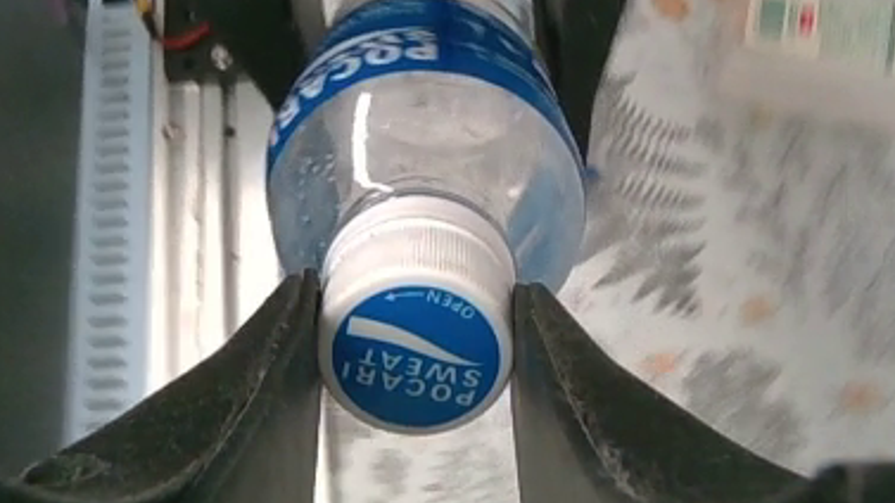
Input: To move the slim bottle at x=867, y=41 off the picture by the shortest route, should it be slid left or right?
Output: right
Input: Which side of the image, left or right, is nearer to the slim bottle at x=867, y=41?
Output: right
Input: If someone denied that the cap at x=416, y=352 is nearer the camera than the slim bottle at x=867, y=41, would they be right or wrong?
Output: wrong
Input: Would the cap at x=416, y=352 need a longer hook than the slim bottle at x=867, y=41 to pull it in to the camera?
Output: no
